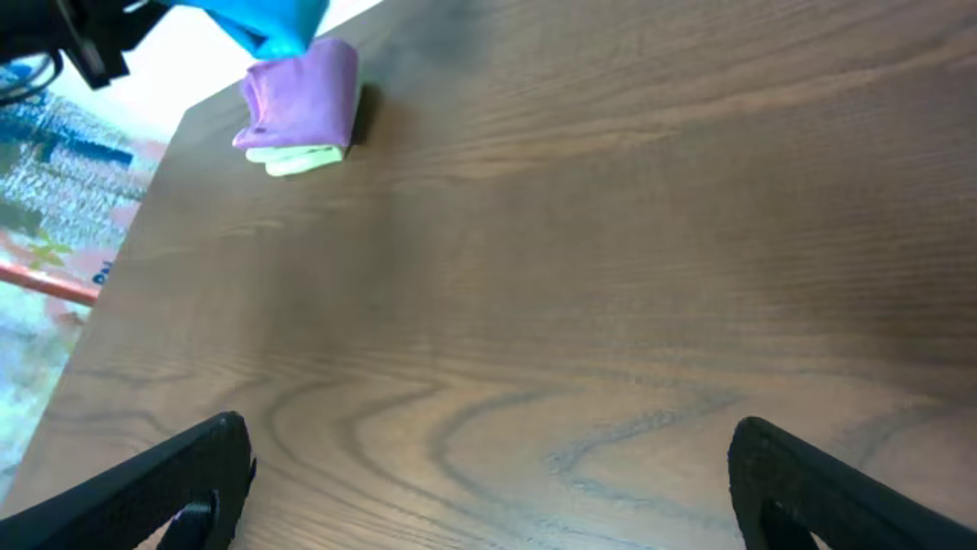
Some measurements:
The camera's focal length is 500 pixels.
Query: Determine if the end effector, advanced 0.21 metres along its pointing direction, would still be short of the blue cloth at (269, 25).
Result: yes
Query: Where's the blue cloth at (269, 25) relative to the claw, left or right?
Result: left
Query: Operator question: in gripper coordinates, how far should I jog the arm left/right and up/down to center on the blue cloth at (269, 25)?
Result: left 0.161 metres, up 0.087 metres
